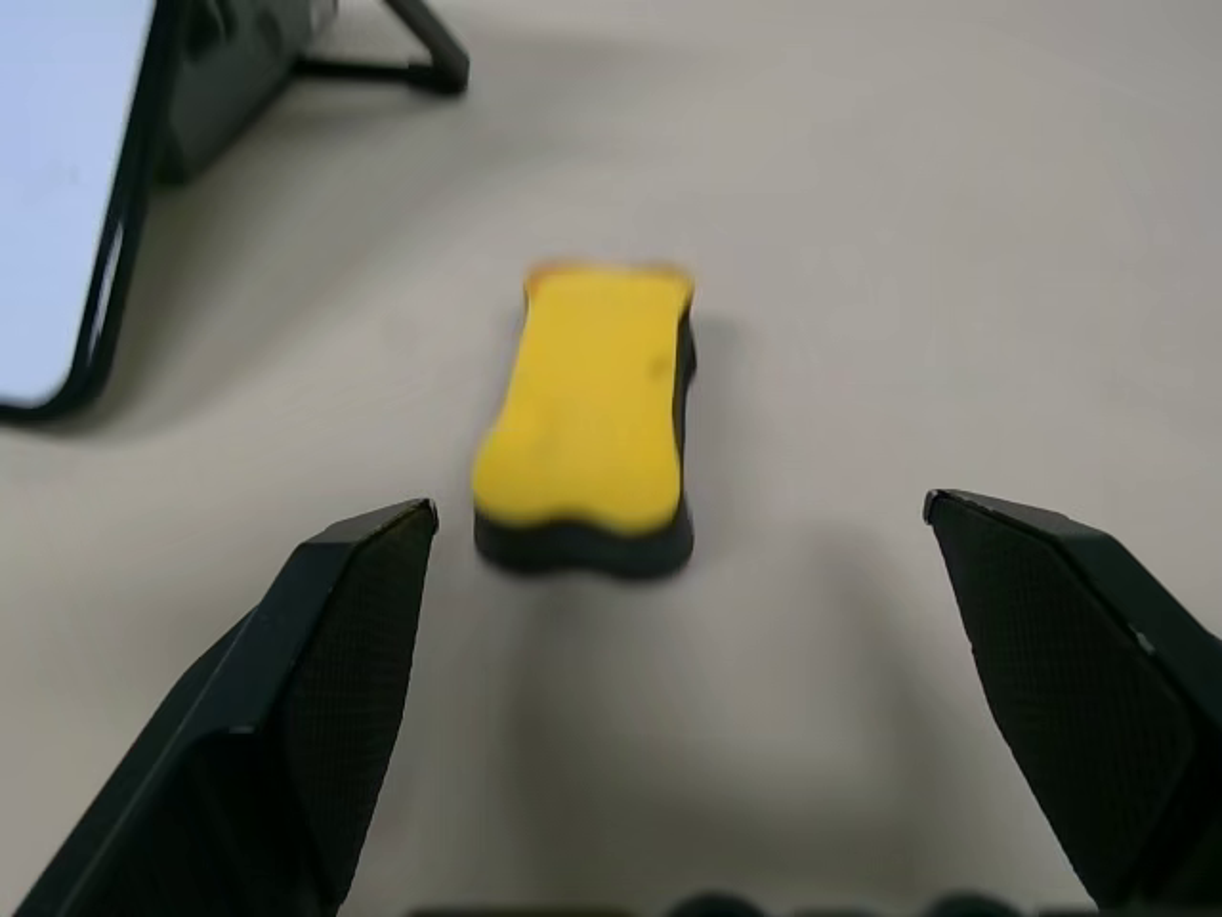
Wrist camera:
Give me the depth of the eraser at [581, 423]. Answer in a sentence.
That's 5.2 inches.
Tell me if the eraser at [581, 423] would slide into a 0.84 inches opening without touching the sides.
No
